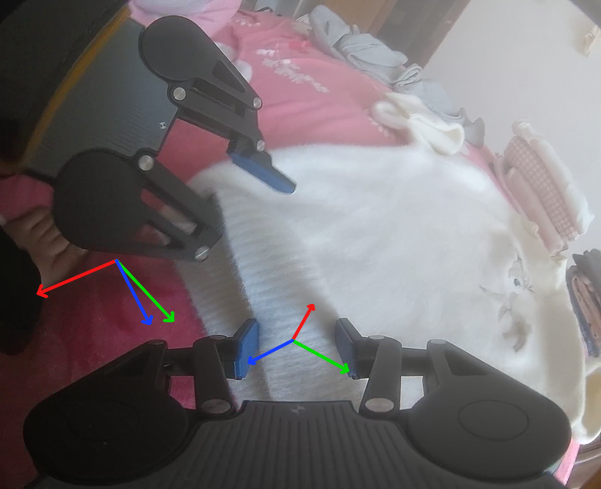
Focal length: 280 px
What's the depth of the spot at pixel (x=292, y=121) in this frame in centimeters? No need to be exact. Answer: 29 centimetres, roughly.
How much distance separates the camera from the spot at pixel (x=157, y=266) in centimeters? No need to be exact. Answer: I'd say 17 centimetres.
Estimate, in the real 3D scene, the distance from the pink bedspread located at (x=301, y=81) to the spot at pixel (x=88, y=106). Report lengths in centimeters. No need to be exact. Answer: Roughly 38 centimetres in a straight line.
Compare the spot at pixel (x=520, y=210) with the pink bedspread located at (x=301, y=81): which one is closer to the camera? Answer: The pink bedspread located at (x=301, y=81) is nearer the lens.
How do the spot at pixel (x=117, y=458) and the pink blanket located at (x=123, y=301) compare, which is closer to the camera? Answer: The spot at pixel (x=117, y=458), by the look of it.
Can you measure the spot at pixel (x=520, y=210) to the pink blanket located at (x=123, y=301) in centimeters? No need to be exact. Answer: About 73 centimetres apart.
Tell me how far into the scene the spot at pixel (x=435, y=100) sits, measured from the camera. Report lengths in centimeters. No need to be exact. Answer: Approximately 55 centimetres.
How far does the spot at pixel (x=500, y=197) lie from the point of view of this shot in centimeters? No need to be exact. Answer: Around 41 centimetres.
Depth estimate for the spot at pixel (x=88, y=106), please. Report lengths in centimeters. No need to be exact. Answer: The depth is 7 centimetres.
